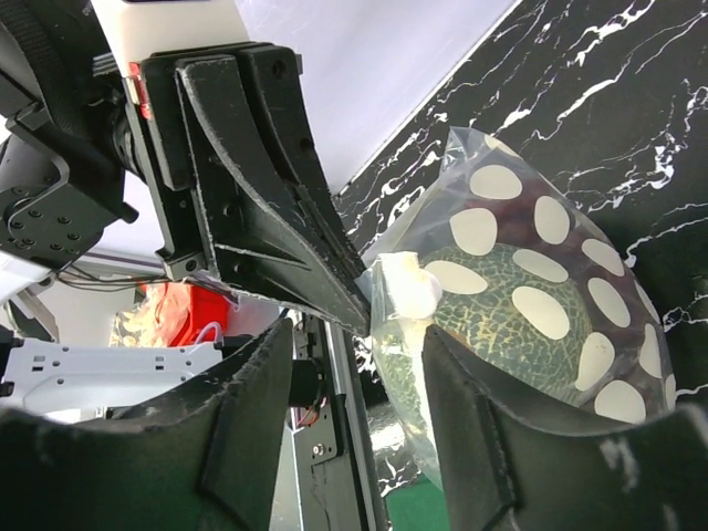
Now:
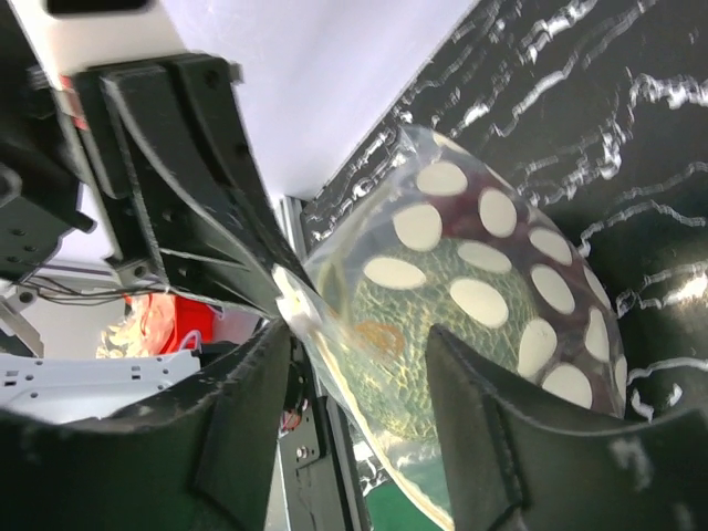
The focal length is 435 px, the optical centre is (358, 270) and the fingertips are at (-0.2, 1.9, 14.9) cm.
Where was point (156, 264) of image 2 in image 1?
[208, 259]
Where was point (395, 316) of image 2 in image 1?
[450, 321]
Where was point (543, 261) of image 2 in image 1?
[597, 272]
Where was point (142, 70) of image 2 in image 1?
[211, 58]
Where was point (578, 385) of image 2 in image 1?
[630, 401]
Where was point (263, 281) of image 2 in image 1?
[326, 281]
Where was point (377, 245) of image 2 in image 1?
[433, 246]
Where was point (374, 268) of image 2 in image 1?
[432, 270]
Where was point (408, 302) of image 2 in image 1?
[464, 307]
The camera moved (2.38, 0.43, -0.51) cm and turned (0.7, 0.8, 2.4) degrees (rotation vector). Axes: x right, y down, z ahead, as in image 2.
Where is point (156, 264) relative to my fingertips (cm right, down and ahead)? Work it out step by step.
In image 1: (208, 259)
Lens distortion: small
Without the rotation = (208, 259) rotated by (-0.7, -0.8, -2.4) degrees = (201, 271)
Parallax in x = 201 - 156 = 45 px
Pixels from centre = 201 - 358 = -157 px
Depth = (focal length * move right - pixels from centre * move ahead) / parallax = (435 * 2.38 - (-157) * (-0.51)) / 45 = (1035.3 - 80.07) / 45 = 955.23 / 45 = 21.2 cm
Right of the camera = (x - centre x) * depth / focal length = (156 - 358) * 21.2 / 435 = -9.8 cm
Down from the camera = (y - centre y) * depth / focal length = (264 - 270) * 21.2 / 435 = -0.3 cm
From the fingertips = (right, down, depth) - fingertips = (-9.8, -0.3, 21.2) - (-0.2, 1.9, 14.9) = (-9.6, -2.2, 6.3) cm
Would closing now pinch that exact spot? no
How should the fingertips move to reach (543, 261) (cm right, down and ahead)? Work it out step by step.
In image 1: (597, 272)
Lens distortion: small
Without the rotation = (597, 272) rotated by (-0.7, -0.8, -2.4) degrees = (589, 267)
Parallax in x = 589 - 543 = 46 px
Pixels from centre = 589 - 358 = 231 px
Depth = (focal length * move right - pixels from centre * move ahead) / parallax = (435 * 2.38 - 231 * (-0.51)) / 46 = (1035.3 - (-117.81)) / 46 = 1153.11 / 46 = 25.1 cm
Right of the camera = (x - centre x) * depth / focal length = (543 - 358) * 25.1 / 435 = 10.7 cm
Down from the camera = (y - centre y) * depth / focal length = (261 - 270) * 25.1 / 435 = -0.5 cm
From the fingertips = (right, down, depth) - fingertips = (10.7, -0.5, 25.1) - (-0.2, 1.9, 14.9) = (10.9, -2.4, 10.2) cm
Would closing now pinch that exact spot? no
